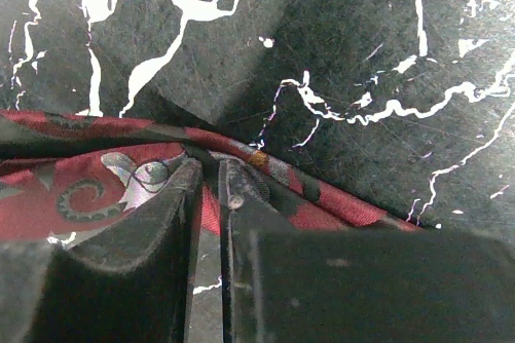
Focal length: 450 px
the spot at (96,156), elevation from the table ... 2.4 cm
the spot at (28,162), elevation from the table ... 3.7 cm
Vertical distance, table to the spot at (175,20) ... 0.0 cm
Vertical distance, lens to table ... 11.9 cm
